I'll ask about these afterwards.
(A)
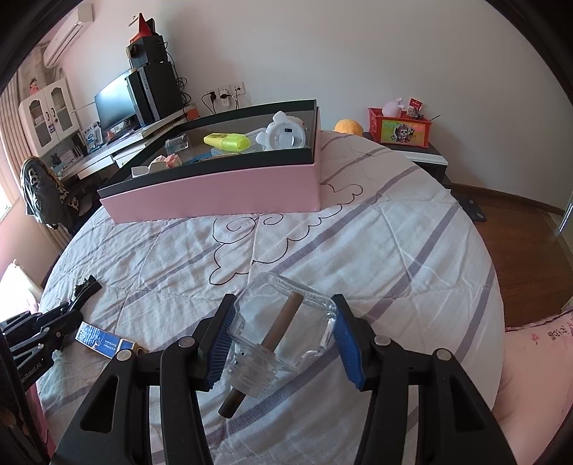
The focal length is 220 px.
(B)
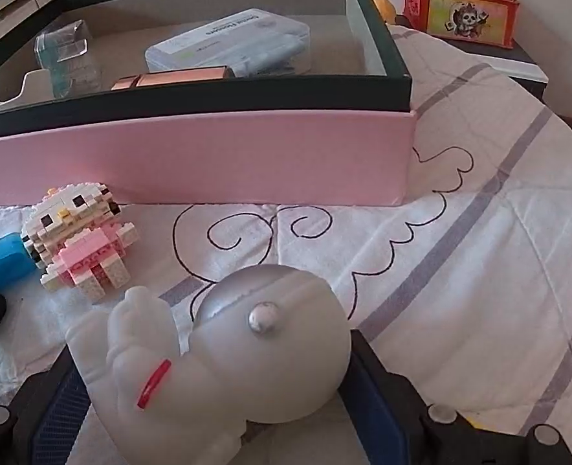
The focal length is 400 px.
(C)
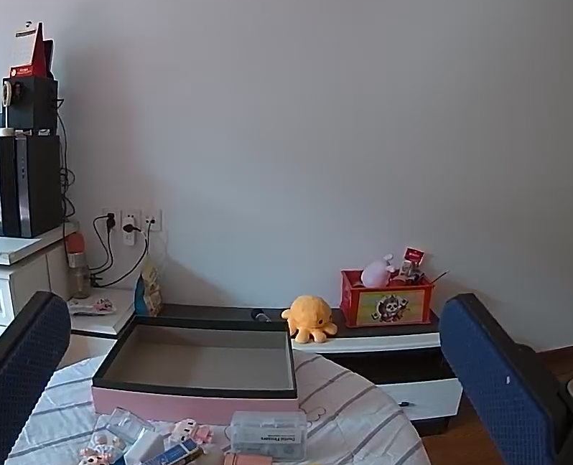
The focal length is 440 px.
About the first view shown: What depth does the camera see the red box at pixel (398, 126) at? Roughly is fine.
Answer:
92 cm.
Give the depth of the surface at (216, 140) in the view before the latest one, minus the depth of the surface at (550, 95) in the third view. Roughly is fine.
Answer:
-157 cm.
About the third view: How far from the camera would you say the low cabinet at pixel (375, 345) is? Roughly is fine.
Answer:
150 cm.
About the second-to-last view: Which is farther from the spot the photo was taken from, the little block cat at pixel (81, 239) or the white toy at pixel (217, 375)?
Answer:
The little block cat.
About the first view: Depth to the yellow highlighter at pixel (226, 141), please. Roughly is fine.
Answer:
22 cm.
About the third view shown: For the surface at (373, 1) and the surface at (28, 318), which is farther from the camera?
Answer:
The surface at (373, 1).
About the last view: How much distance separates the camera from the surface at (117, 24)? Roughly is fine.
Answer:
158 cm.
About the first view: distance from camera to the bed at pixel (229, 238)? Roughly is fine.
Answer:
18 cm.
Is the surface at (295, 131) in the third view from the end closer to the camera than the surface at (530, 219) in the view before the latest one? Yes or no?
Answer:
No.
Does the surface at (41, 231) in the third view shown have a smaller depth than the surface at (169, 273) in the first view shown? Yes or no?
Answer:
No.
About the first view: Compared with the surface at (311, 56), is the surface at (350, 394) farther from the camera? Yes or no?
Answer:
No.
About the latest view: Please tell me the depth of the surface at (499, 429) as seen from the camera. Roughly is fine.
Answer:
9 cm.
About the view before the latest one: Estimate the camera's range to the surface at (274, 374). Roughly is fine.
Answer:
8 cm.
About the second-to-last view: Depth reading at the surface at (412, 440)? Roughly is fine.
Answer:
7 cm.
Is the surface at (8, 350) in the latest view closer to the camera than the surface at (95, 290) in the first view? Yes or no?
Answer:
Yes.
